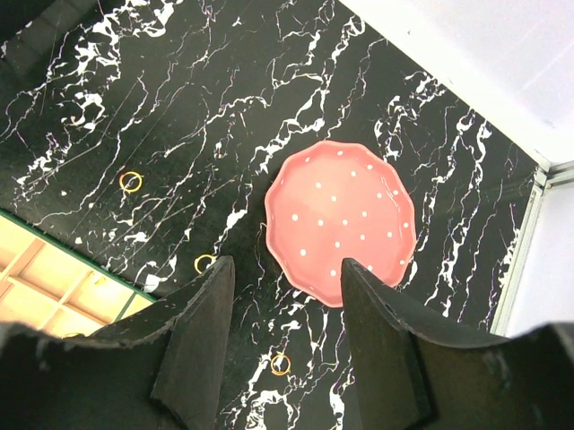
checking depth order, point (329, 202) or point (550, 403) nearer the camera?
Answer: Checking point (329, 202) against point (550, 403), the one with less depth is point (550, 403).
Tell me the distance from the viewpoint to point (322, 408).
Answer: Measured from the camera, point (322, 408) is 39.1 cm away.
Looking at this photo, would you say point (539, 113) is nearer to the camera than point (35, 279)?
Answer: Nope.
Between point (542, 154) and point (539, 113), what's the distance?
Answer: The distance of point (542, 154) from point (539, 113) is about 8.6 cm.
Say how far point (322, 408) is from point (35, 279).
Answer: From point (322, 408) to point (35, 279) it is 32.0 cm.
